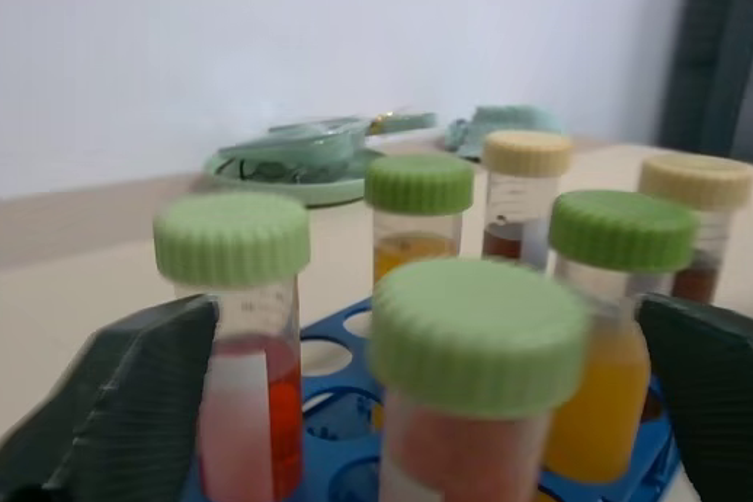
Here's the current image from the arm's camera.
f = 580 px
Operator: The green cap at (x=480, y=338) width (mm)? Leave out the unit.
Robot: 32
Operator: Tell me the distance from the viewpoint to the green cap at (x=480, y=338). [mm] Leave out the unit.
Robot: 80
